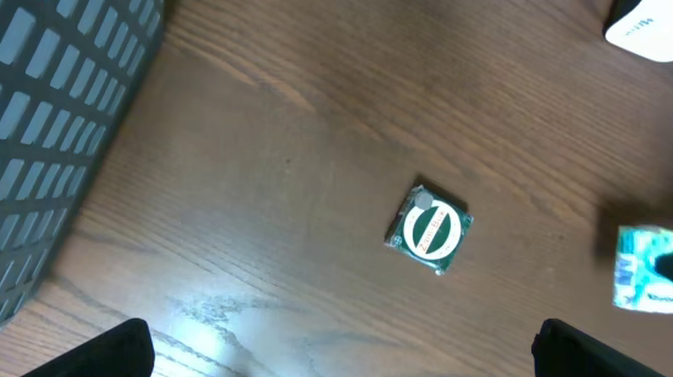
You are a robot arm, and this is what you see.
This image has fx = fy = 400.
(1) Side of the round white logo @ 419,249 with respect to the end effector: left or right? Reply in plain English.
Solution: Aligning the TCP with the round white logo @ 419,249 requires a shift to the right.
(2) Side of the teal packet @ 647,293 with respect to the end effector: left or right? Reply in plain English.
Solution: Aligning the TCP with the teal packet @ 647,293 requires a shift to the right.
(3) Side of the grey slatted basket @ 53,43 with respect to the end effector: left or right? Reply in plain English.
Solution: Aligning the TCP with the grey slatted basket @ 53,43 requires a shift to the left.
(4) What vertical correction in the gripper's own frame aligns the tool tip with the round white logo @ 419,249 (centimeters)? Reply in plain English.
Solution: The up/down move of the end effector in its own frame that lines it up with the round white logo @ 419,249 is 13.2 centimeters down.
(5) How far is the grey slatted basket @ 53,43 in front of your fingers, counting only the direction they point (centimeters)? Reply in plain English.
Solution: The remaining forward travel before the fingers are even with the grey slatted basket @ 53,43 is 15.5 centimeters.
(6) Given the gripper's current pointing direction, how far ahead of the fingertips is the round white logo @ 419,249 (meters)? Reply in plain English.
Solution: Measured along the approach axis, the fingertips are short of the round white logo @ 419,249 by 0.248 meters.
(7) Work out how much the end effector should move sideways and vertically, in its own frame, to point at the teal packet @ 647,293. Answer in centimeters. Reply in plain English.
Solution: The sideways and vertical offset from the gripper's axis to the teal packet @ 647,293 is 29.1 centimeters to the right and 16.8 centimeters down.
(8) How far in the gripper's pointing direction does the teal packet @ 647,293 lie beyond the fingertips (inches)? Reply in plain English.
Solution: The approach depth from the fingertips to the teal packet @ 647,293 is about 8.9 inches.
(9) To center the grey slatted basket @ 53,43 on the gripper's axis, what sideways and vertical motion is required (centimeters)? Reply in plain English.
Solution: To line the gripper up with the grey slatted basket @ 53,43 in its own frame, it should move 15.4 centimeters to the left and 5.7 centimeters up.
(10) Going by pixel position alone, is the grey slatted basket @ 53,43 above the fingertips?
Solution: Yes.
